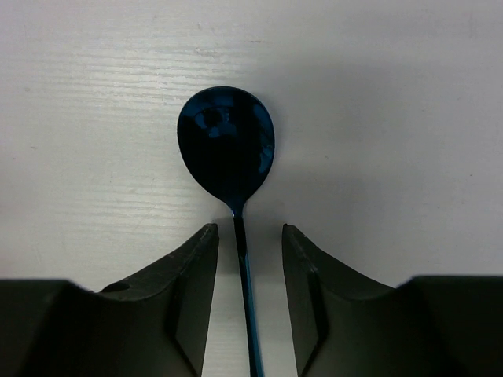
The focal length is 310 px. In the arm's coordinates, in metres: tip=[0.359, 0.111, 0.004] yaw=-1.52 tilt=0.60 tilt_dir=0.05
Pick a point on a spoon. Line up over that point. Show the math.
Spoon: pixel (227, 146)
Where the gripper would land: (248, 229)
Error right in the picture: about -0.008 m
Error up in the picture: about 0.041 m
Picture right, in the arm's axes = (cos(yaw), sin(yaw)) = (cos(-1.52), sin(-1.52)) = (0.051, -0.999)
Picture up, in the arm's axes = (-sin(yaw), cos(yaw)) = (0.999, 0.051)
Move = error right * picture right + error up * picture up = -0.008 * (0.051, -0.999) + 0.041 * (0.999, 0.051) = (0.041, 0.010) m
Goal = tip + move = (0.359, 0.111) + (0.041, 0.010) = (0.400, 0.121) m
Length of the move = sqrt(0.041^2 + 0.010^2) = 0.042 m
Already lined up (within 0.02 m)? 0.042 >= 0.02, so no
